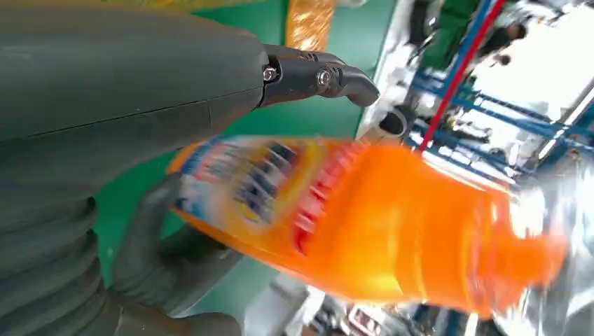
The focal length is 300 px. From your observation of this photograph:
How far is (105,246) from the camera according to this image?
0.349 m
